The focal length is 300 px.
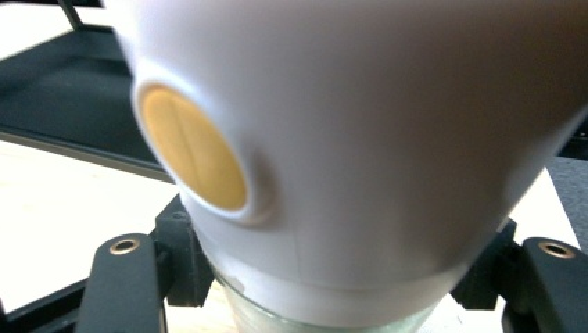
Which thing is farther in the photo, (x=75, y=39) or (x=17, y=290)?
(x=75, y=39)

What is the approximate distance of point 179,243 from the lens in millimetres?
76

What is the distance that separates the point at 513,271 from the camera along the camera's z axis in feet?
0.228

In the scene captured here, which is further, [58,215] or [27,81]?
[27,81]

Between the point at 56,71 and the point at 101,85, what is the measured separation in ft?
0.253

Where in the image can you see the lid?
(347, 139)

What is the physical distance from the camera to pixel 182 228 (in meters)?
0.075

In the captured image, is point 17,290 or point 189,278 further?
point 17,290

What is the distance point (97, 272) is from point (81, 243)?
15.4 centimetres

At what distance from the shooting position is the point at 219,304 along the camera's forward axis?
14.6cm

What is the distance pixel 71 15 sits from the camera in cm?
41.5

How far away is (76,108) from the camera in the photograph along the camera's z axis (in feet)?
0.894

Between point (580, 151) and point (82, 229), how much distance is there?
159.2 cm

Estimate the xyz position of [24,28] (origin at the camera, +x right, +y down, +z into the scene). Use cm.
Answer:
(-41.9, -21.5, 46.8)

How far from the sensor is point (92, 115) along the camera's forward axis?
0.865 ft

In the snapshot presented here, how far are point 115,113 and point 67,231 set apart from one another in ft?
0.378

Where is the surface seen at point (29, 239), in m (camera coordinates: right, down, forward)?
(-0.165, 0.046, 0.187)

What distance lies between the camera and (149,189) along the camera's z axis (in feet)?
0.697
